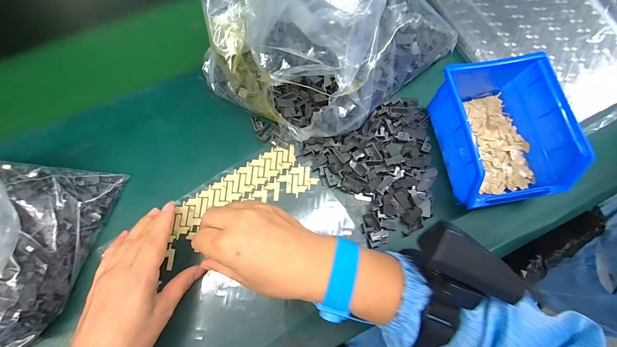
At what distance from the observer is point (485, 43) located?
0.340 m

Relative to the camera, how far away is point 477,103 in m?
0.330

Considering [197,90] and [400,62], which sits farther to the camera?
[197,90]

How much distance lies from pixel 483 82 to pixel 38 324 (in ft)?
1.693

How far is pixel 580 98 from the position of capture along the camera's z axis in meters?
0.323

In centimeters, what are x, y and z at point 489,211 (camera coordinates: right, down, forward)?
(20.5, 4.3, 30.5)

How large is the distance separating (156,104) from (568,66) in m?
0.510

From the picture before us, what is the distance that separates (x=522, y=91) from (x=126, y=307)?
1.433ft

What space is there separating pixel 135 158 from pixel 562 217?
49.0 cm

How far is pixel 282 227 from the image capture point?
0.708 ft

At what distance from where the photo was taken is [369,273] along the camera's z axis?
20.3 centimetres

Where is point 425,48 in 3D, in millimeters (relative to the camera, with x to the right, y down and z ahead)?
(134, -144, 309)

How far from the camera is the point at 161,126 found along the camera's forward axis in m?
0.330

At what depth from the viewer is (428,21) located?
0.299 m

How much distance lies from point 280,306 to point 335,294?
10.4cm

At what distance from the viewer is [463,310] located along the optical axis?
0.640 feet

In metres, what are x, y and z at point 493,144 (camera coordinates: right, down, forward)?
(0.211, -0.033, 0.307)

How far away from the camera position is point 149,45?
401mm

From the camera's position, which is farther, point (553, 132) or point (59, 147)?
point (59, 147)

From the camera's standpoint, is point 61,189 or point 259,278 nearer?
point 259,278

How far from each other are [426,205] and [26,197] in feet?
1.335

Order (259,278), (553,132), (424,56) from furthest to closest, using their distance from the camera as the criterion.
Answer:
(424,56) → (553,132) → (259,278)

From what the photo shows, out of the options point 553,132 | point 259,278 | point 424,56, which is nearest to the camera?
point 259,278
